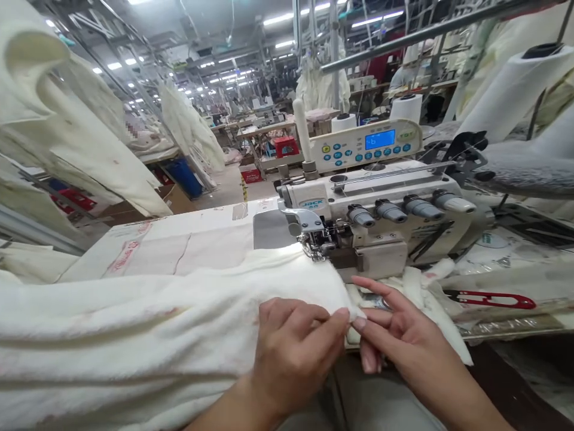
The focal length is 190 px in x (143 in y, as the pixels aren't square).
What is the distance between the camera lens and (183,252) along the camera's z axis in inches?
19.47

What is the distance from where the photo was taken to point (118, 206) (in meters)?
1.618

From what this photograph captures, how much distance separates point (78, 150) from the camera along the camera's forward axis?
48.2cm

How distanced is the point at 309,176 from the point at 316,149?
6.2 cm

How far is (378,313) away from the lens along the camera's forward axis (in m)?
0.205

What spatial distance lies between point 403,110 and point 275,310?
1.821ft

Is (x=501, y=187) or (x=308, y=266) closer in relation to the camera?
(x=308, y=266)

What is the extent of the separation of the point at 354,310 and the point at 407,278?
165 mm

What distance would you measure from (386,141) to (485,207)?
0.210m

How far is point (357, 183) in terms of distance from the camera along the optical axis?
250 mm

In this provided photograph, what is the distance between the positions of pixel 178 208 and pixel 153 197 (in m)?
1.114

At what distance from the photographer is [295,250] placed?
0.288 m

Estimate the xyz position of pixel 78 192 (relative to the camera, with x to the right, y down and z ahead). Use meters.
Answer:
(-4.923, -0.714, 3.939)

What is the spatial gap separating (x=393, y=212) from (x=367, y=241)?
0.077 metres

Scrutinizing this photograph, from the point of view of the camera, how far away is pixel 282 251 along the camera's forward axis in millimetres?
289

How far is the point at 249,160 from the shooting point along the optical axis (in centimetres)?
250.7

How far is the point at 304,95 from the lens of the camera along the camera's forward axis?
225.7 cm

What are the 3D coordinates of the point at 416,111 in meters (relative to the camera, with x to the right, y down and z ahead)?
(0.281, -0.303, 0.432)

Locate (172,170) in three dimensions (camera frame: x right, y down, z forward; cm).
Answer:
(-140.6, -73.4, 215.0)
